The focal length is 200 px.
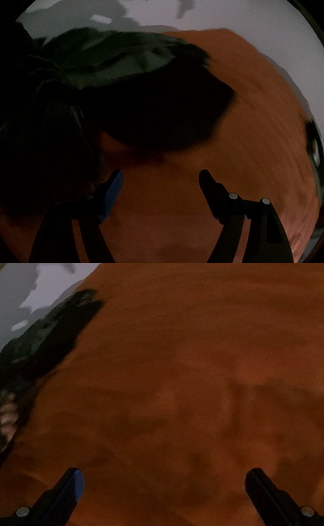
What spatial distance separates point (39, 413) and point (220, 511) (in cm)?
43.9

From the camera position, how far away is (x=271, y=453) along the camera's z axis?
0.589ft

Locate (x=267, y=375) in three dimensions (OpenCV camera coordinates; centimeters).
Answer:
(12.9, -2.5, 21.6)

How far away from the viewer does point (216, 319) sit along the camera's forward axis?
0.287m

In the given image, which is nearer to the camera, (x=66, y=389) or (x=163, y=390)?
(x=163, y=390)

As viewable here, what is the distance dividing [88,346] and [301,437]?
432mm

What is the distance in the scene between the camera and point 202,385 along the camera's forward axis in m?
0.249

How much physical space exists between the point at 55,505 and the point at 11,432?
27.6 centimetres

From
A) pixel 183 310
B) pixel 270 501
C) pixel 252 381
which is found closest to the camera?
pixel 270 501

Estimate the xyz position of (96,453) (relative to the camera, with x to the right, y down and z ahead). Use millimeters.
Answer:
(-101, 88, 280)

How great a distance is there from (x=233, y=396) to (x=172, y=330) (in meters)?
0.159

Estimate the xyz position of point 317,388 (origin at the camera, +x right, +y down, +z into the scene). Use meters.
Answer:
(0.184, -0.012, 0.180)

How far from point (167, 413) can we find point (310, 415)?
17.8 cm

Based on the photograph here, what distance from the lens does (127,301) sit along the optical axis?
0.435 m

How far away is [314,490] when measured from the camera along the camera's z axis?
138mm

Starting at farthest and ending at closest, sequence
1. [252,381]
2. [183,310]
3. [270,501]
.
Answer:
[183,310] → [252,381] → [270,501]

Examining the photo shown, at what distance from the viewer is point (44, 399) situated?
0.424 m

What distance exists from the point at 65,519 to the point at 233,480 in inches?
6.69

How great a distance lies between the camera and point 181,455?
22.4cm

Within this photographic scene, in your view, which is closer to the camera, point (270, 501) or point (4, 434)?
point (270, 501)

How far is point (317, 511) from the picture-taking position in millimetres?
127

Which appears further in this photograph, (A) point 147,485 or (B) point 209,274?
(B) point 209,274

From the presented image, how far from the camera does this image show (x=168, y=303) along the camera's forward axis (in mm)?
357
